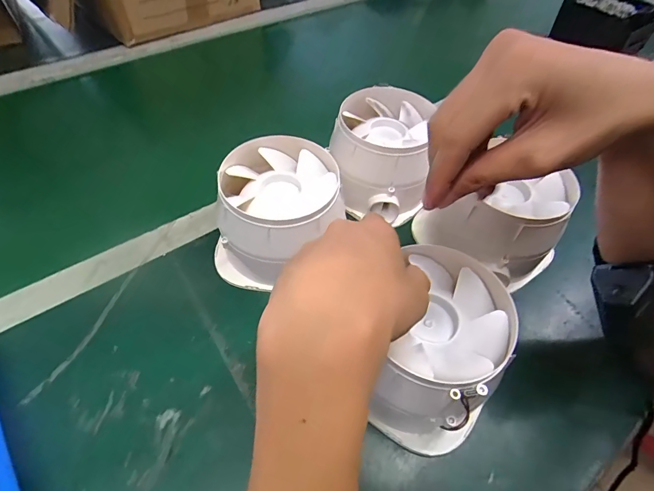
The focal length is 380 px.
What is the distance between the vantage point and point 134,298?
1.233 ft

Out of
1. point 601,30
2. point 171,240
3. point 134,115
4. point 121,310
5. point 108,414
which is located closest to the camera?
point 108,414

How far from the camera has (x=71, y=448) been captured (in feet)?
0.96

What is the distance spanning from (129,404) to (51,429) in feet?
0.19

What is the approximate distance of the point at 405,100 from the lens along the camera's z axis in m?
0.45

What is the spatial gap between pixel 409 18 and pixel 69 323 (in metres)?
1.02

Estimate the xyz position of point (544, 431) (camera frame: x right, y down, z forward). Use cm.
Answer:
(18.6, 15.9, 32.6)

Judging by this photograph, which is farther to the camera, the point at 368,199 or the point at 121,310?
the point at 368,199

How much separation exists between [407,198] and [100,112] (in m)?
0.70

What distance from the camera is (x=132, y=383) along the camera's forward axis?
1.067 ft

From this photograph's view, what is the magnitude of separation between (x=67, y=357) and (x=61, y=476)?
97 millimetres

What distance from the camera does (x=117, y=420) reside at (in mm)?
308

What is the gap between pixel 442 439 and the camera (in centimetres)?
30.0

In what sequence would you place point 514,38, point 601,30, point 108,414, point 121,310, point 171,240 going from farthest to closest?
point 601,30
point 171,240
point 121,310
point 108,414
point 514,38

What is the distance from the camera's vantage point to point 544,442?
1.056 feet

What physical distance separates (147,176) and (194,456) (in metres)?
0.77

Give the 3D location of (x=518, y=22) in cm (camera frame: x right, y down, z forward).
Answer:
(64.7, -75.6, 129.1)

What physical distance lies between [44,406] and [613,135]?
43.7cm

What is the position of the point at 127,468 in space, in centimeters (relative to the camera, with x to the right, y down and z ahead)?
(-15.0, 16.8, 28.7)

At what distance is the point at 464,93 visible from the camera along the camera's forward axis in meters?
0.20

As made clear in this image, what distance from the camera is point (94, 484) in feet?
0.92

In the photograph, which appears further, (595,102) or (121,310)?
(121,310)

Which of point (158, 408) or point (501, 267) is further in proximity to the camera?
point (501, 267)
